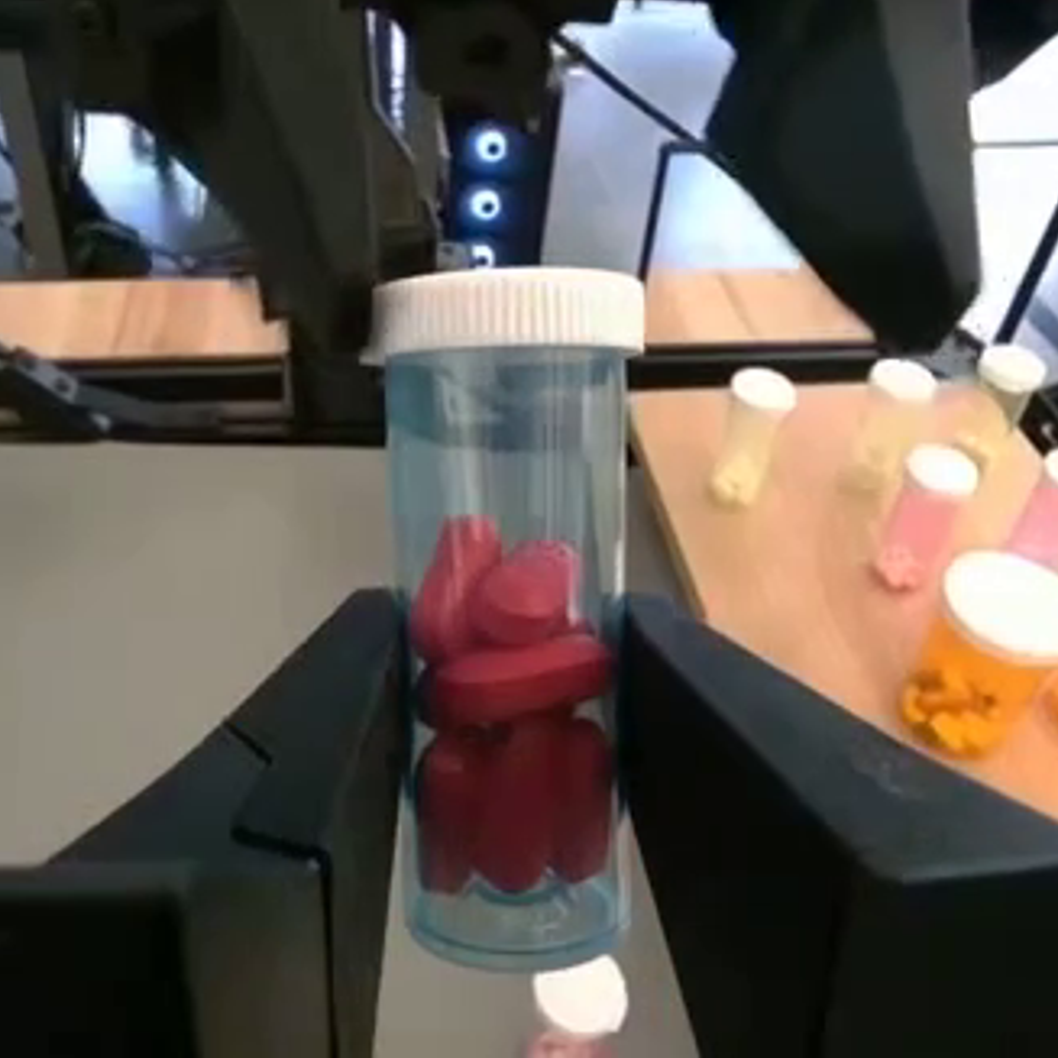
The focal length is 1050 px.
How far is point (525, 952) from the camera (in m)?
0.092
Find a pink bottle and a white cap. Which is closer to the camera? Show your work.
Pink bottle: at (943, 477), depth ~ 40.4 cm
White cap: at (477, 308), depth ~ 8.9 cm
Comparison: 8.9 < 40.4
Closer: white cap
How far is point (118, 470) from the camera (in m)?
0.552
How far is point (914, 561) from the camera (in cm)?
43.2
